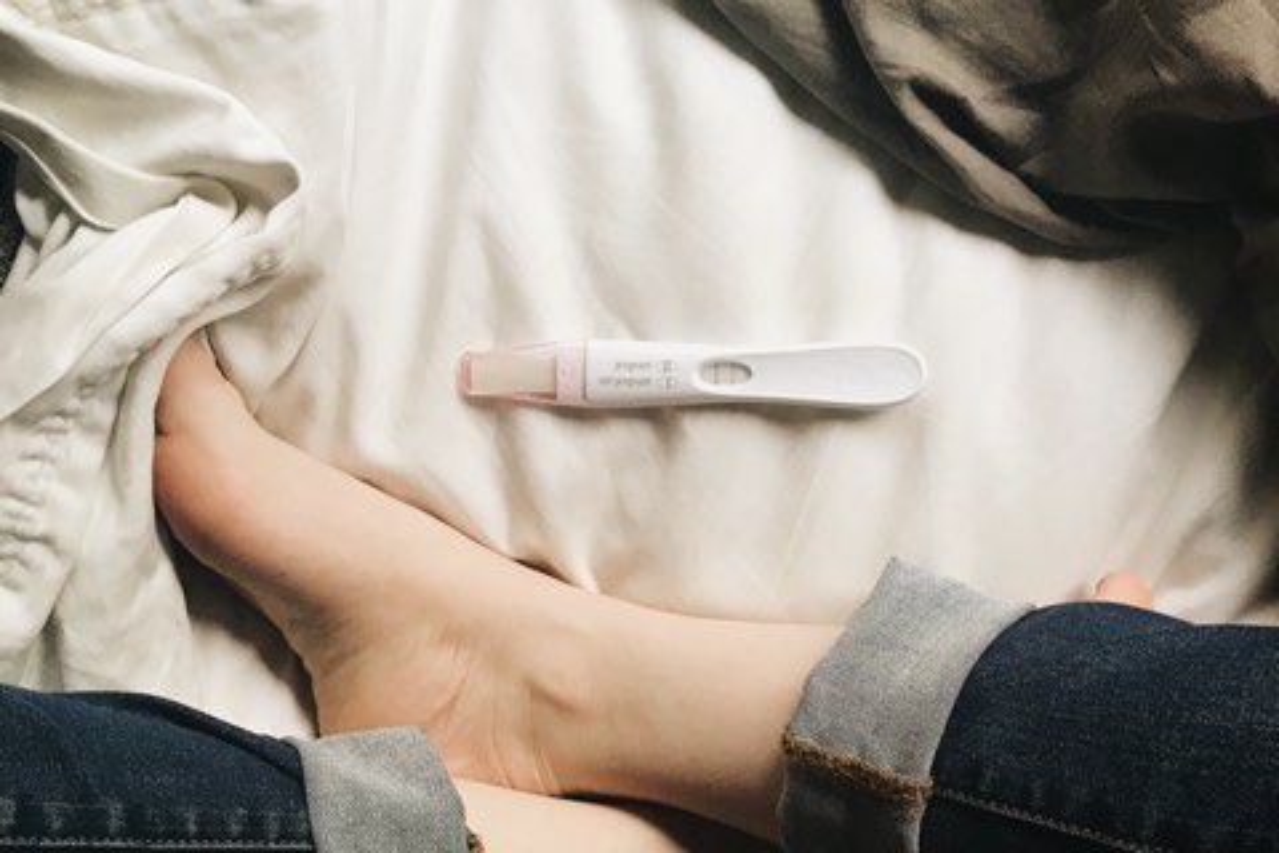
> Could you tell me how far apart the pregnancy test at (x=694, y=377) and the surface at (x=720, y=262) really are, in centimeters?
3.5 centimeters.
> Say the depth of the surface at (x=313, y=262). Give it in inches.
29.2 inches.
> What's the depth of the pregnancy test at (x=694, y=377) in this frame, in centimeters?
73.6 centimeters.
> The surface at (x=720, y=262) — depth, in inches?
29.1 inches.
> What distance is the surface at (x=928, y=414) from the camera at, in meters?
0.739 meters.
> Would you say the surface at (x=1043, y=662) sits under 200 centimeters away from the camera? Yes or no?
Yes.
